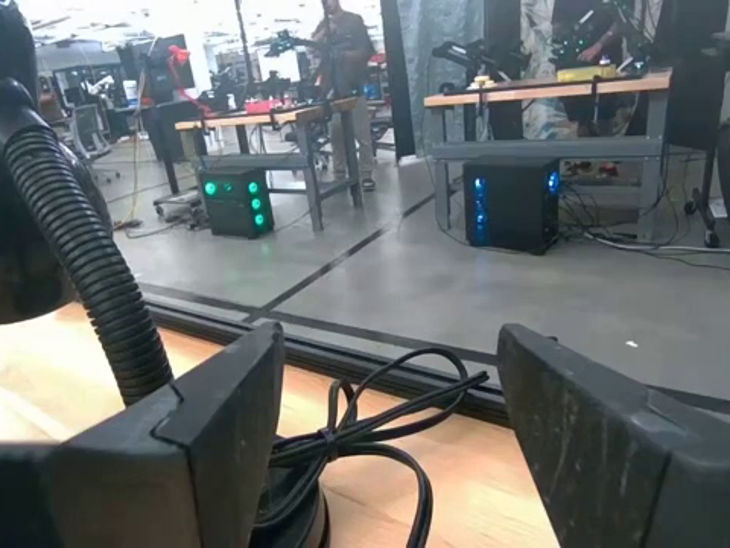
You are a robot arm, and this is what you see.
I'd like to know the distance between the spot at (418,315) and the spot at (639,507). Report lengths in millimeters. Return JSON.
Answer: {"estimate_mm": 1957}
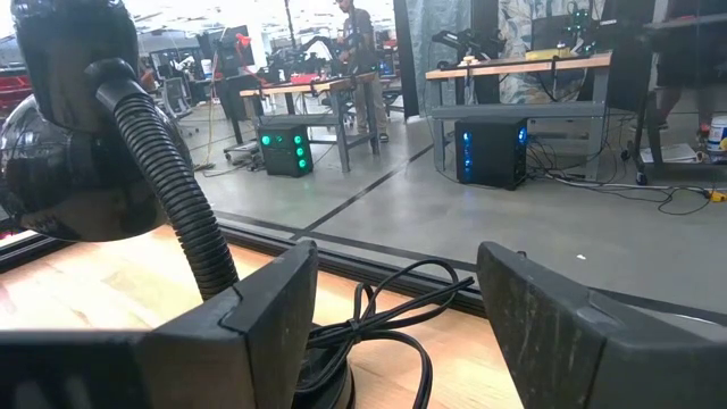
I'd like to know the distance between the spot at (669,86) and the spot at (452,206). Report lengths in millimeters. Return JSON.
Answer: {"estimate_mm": 1557}
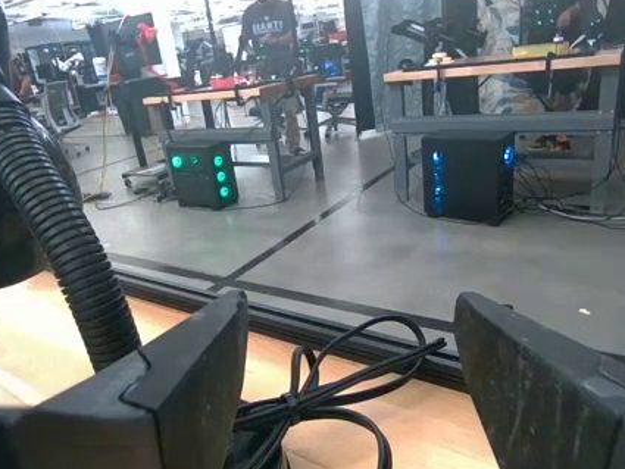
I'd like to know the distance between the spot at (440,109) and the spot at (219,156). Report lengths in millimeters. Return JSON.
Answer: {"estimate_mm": 1366}
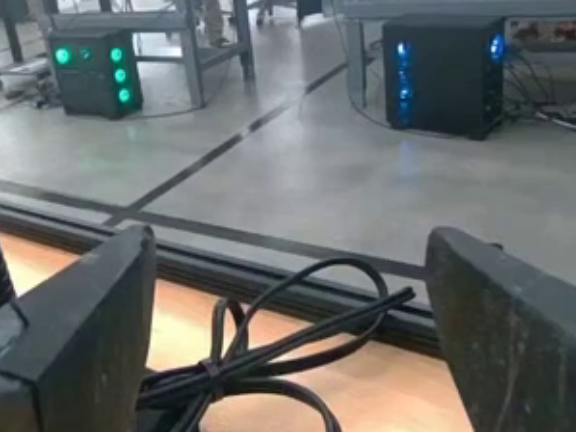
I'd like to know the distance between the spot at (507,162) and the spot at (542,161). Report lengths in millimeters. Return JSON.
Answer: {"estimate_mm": 115}
